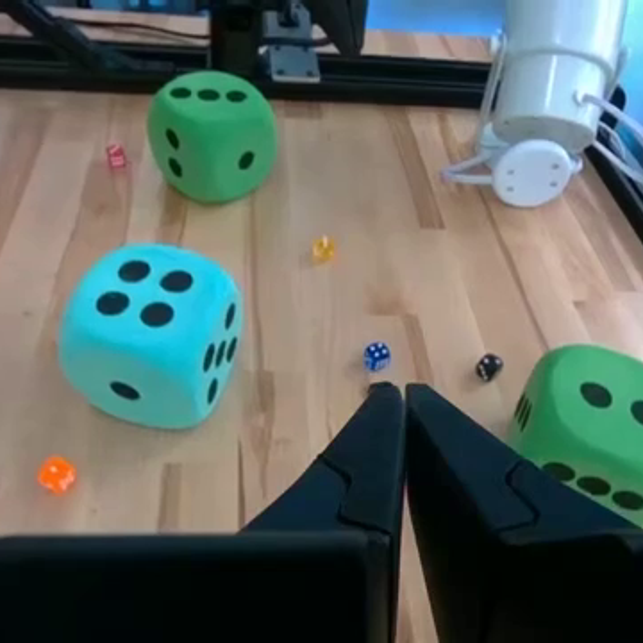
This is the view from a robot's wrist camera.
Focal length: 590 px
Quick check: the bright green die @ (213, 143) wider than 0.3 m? No
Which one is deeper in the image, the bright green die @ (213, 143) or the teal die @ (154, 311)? bright green die
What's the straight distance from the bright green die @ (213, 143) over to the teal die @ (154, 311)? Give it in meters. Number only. 0.189
